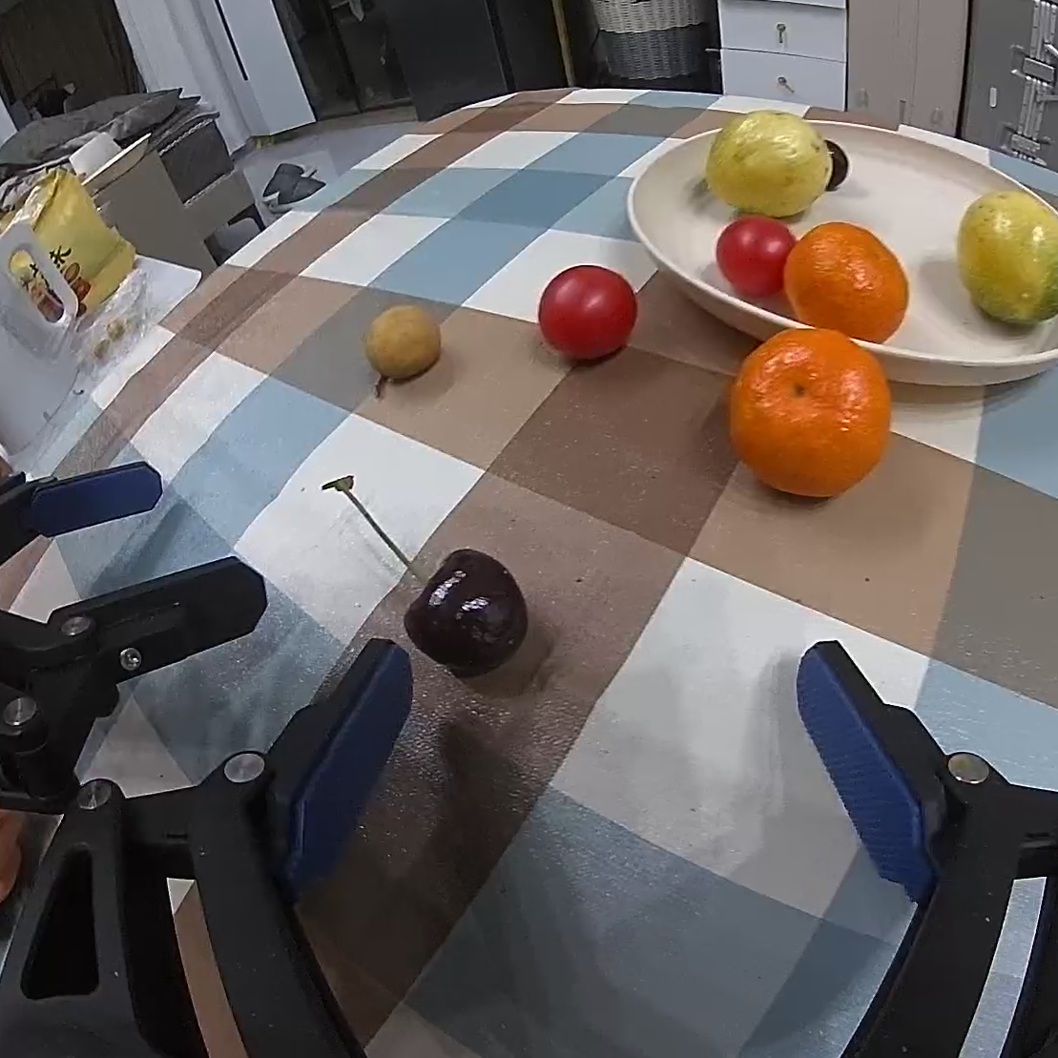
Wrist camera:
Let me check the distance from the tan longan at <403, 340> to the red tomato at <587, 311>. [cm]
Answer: approx 6.4 centimeters
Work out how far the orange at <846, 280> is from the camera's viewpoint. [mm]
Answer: It's 149 millimeters away.
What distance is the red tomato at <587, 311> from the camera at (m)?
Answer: 0.171 meters.
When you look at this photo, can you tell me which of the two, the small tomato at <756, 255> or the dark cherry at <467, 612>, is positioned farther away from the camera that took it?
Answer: The small tomato is further.
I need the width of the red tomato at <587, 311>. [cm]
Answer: Around 3.1 centimeters across.
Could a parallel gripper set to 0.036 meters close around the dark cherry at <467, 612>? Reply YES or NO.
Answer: YES
